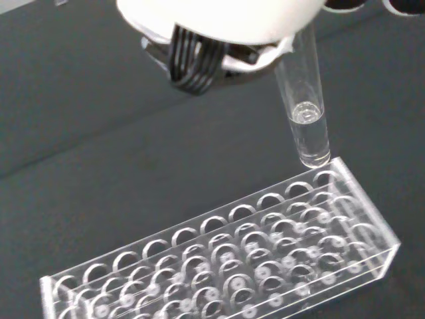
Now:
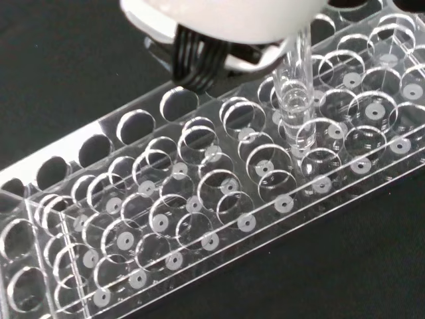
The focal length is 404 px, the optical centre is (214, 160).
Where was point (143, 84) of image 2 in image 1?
[157, 208]
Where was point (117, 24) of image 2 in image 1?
[143, 162]
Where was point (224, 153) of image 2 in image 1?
[210, 269]
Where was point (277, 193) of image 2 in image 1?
[244, 303]
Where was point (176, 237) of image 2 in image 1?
out of view
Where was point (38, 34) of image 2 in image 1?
[83, 161]
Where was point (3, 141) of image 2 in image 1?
[47, 239]
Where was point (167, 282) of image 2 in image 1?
out of view
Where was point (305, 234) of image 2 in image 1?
out of view
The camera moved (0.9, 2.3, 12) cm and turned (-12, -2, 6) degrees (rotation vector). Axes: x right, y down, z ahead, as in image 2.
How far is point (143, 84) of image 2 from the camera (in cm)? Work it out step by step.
Same point in image 1: (157, 208)
Lens distortion: small
Corrected for the turn = (157, 208) rotated by (12, 2, -6) degrees = (172, 128)
Parallax in y = 128 - 84 = 44 px
Pixels from centre = 128 - 160 = -32 px
Depth = (focal length · move down - pixels from centre · move ahead) / parallax = (404 · 2.3 - (-32) · 12) / 44 = (929.2 - (-384)) / 44 = 1313.2 / 44 = 29.8 cm
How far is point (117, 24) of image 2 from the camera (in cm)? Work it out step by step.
Same point in image 1: (143, 162)
Lens distortion: small
Corrected for the turn = (143, 162) rotated by (12, 2, -6) degrees = (152, 83)
Parallax in y = 83 - 24 = 59 px
Pixels from centre = 83 - 160 = -77 px
Depth = (focal length · move down - pixels from centre · move ahead) / parallax = (404 · 2.3 - (-77) · 12) / 59 = (929.2 - (-924)) / 59 = 1853.2 / 59 = 31.4 cm
